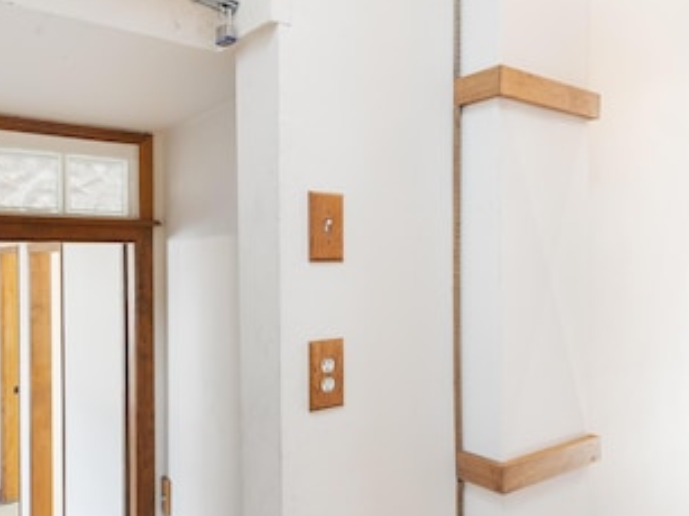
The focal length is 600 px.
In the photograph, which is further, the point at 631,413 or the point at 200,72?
the point at 631,413

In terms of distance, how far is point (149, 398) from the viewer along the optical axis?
2281 millimetres

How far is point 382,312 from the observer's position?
4.89 ft

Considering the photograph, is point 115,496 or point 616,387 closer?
point 616,387

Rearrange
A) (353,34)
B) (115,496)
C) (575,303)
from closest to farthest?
1. (353,34)
2. (575,303)
3. (115,496)

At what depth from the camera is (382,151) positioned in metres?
1.50

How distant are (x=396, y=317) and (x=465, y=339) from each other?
23 cm

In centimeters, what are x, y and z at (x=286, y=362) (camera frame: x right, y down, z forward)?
(-13, 23, 133)

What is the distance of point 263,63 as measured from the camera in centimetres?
138

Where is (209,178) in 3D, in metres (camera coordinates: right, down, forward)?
(-0.43, -0.26, 1.98)

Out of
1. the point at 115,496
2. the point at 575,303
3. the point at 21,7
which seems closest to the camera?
the point at 21,7

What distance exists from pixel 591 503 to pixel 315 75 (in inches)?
64.0

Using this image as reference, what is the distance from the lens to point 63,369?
3259mm

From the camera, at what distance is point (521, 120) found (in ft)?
5.13

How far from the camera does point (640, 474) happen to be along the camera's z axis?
2.16 metres

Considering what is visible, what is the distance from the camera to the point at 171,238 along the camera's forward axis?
2.26 meters

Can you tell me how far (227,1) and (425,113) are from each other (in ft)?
1.81

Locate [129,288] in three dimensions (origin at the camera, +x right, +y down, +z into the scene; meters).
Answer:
(-0.80, 0.11, 2.30)

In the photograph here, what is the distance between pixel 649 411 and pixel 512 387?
101cm

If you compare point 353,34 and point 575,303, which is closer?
point 353,34

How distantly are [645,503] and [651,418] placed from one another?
309mm

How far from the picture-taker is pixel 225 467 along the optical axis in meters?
1.92

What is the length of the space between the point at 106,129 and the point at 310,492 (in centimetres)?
147
